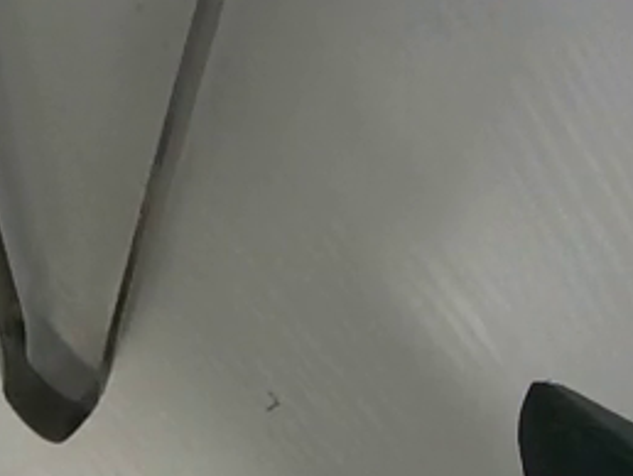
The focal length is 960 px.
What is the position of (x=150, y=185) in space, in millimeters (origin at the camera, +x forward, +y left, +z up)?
(233, 41, 13)

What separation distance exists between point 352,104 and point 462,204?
0.120 feet

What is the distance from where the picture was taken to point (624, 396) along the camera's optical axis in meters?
0.25

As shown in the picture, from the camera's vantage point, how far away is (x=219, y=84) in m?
0.23

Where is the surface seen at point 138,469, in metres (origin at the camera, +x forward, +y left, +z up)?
(0.251, 0.048, -0.062)

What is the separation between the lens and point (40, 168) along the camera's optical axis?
0.23 m

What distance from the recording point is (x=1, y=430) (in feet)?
0.81

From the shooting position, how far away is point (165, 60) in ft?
0.74

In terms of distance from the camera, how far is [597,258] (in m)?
0.24

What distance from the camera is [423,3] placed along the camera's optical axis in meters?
0.23

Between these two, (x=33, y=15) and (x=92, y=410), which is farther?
(x=92, y=410)

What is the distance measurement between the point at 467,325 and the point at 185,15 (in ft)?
0.34

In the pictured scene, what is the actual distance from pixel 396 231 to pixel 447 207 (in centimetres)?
1.4

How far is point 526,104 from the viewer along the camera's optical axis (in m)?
0.23

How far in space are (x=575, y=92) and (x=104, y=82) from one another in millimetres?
112

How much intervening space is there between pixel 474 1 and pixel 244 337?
98mm

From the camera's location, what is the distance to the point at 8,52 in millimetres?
225

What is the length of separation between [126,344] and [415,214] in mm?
80

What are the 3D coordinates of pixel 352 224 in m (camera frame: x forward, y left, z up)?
(0.238, -0.008, 0.003)
